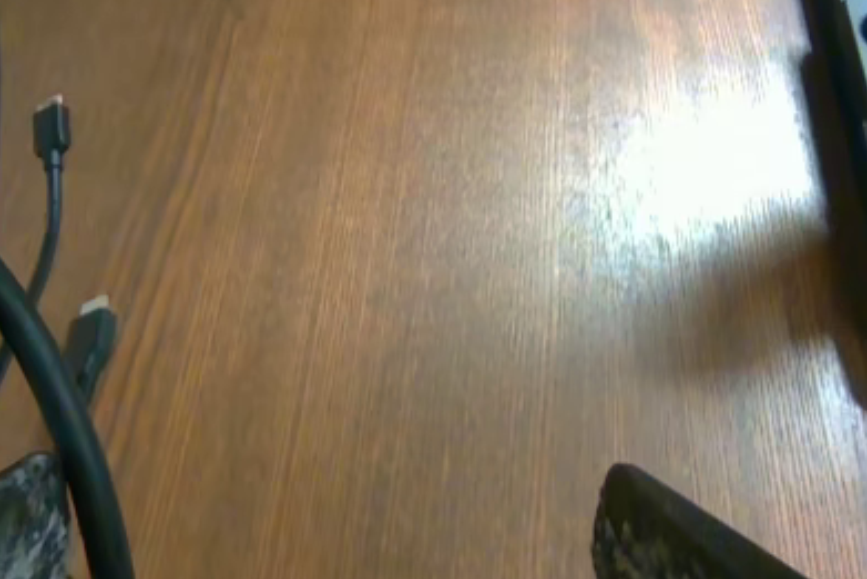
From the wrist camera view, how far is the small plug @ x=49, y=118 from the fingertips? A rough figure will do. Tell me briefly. Looks like 14 inches.
